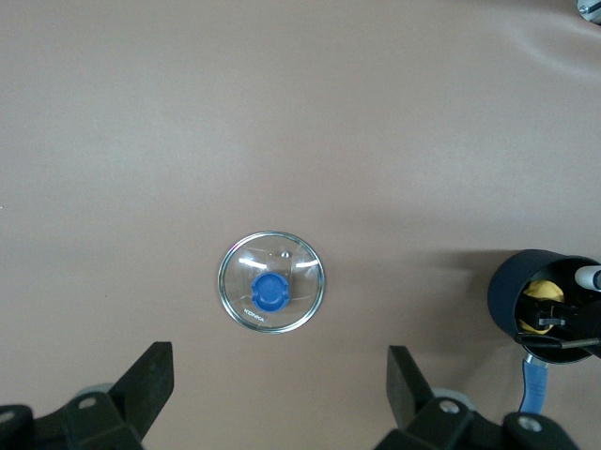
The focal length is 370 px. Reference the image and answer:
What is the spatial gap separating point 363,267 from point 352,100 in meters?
0.27

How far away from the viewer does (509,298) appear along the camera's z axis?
55.3cm

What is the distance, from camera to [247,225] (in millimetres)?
582

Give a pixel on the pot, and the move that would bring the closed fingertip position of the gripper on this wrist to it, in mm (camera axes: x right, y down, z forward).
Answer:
(513, 280), offset (336, 18, 397)

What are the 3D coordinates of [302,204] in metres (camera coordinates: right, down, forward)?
(-0.001, -0.039, 0.583)

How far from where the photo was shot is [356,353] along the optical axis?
62.0 cm

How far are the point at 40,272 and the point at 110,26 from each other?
1.292ft

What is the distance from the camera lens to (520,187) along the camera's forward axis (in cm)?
59.9

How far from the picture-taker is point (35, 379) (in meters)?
0.60

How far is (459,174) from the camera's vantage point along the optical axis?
1.936 feet

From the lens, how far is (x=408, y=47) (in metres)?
0.56

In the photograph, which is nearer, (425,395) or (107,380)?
(425,395)

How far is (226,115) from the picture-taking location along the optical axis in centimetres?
55.8

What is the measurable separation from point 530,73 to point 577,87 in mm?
83

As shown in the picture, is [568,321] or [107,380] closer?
[568,321]

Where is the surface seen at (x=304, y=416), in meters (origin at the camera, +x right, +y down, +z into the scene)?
(0.002, 0.327, 0.630)

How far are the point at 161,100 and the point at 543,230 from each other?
2.149 feet

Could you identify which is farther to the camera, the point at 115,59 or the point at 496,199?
the point at 496,199
